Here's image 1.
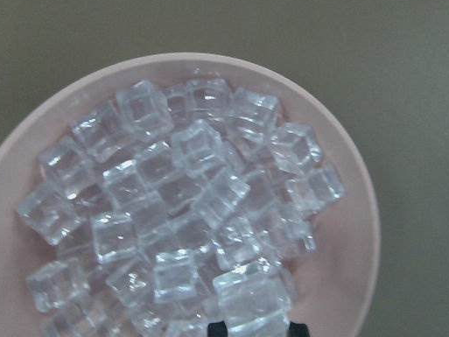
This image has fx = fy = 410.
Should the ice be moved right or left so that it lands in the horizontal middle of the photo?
Right.
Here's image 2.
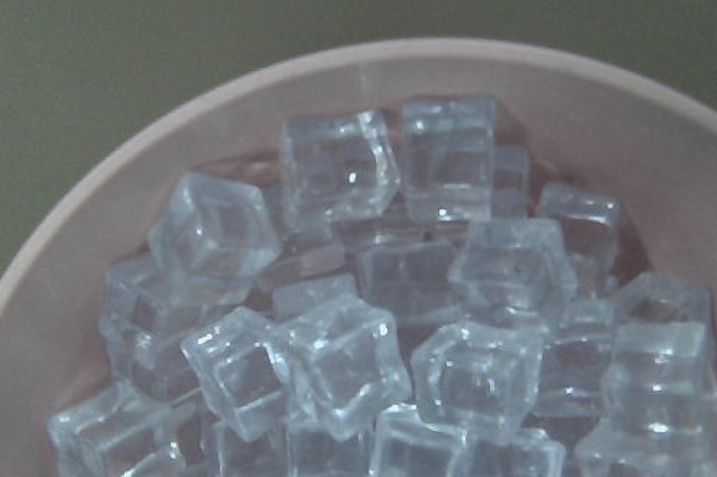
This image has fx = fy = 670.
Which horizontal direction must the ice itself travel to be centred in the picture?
Left.
